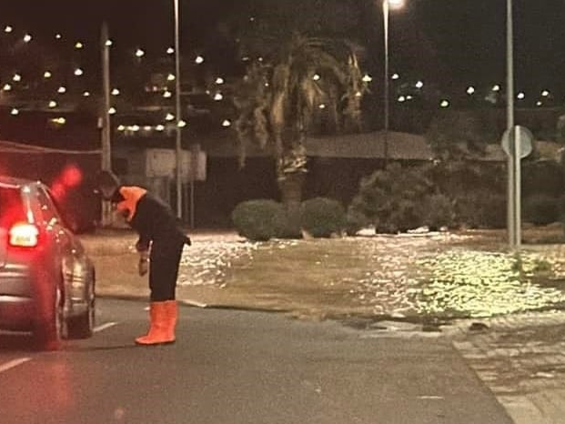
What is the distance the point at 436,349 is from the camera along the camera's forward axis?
51.8 ft

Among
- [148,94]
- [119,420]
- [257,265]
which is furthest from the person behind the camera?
[148,94]

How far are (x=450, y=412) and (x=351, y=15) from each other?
38.8m

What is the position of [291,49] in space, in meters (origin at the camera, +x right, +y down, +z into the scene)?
(0.29, -5.19, 47.70)

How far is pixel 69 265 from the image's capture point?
15.7 metres

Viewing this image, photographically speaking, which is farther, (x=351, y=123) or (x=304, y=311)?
(x=351, y=123)

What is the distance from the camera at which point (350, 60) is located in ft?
160

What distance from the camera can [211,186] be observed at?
64284 mm

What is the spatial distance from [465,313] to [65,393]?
921 centimetres

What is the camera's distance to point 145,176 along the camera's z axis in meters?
51.5

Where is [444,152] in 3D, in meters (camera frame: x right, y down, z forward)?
(6.20, -2.28, 56.99)

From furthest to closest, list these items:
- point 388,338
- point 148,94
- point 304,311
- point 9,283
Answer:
point 148,94 > point 304,311 > point 388,338 > point 9,283

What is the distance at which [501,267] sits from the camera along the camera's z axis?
30.2 m

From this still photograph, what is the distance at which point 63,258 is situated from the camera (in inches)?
601

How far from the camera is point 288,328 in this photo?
18.3 m

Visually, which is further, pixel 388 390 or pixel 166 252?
pixel 166 252

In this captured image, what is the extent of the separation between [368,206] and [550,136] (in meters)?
7.63

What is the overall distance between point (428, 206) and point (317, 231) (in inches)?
265

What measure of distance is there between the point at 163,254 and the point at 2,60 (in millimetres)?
51828

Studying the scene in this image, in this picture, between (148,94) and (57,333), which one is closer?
(57,333)

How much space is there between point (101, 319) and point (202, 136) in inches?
1842

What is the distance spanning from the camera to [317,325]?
1895 cm

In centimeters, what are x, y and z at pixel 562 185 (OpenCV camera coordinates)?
(1018, -98, 5401)
